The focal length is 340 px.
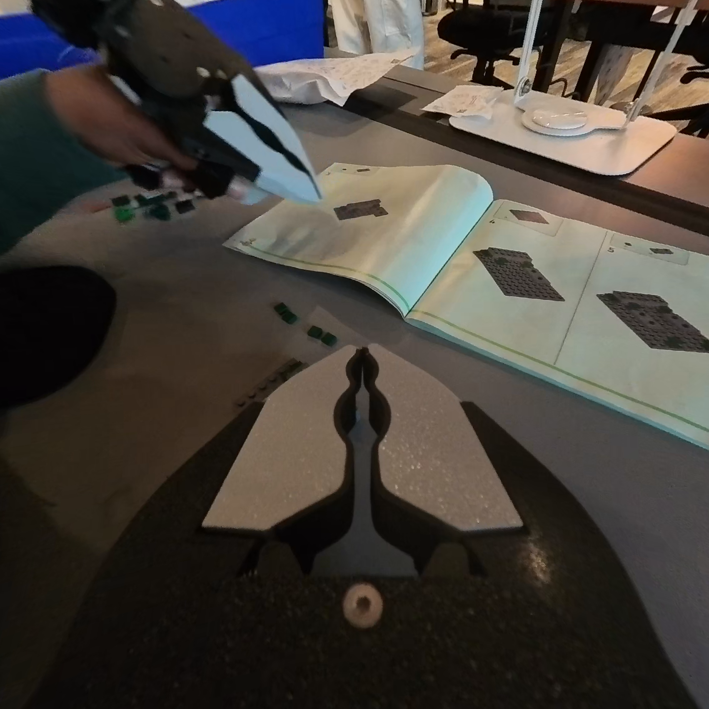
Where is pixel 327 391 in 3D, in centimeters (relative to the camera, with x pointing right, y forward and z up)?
(-0.8, 10.0, -1.2)

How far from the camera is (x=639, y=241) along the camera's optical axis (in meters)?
0.274

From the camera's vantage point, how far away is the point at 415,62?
1.655 metres

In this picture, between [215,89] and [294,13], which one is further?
[294,13]

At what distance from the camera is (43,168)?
252mm

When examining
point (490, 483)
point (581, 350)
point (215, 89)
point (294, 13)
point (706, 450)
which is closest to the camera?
point (490, 483)

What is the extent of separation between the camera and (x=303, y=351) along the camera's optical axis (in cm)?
23.2

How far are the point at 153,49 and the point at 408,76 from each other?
49.8 centimetres

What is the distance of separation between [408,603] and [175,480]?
54 mm

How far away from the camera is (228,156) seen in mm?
229

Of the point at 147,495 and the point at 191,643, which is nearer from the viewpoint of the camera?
the point at 191,643

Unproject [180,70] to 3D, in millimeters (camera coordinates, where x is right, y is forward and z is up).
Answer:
(-105, 216, 171)

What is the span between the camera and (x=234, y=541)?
0.061m

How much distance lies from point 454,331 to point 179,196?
1.094 ft

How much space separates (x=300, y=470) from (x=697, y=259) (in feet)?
1.143

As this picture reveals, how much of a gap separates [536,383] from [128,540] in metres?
0.210

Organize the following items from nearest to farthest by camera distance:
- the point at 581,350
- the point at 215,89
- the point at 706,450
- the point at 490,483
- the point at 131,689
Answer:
the point at 131,689 → the point at 490,483 → the point at 706,450 → the point at 581,350 → the point at 215,89

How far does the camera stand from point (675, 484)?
16.0cm

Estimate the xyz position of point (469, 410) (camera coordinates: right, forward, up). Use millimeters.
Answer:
(32, 92, -16)

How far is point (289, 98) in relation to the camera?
50.3 cm

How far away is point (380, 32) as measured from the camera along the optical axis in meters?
1.616

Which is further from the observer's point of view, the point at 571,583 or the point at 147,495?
the point at 147,495

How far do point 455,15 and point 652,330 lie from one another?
2.501m
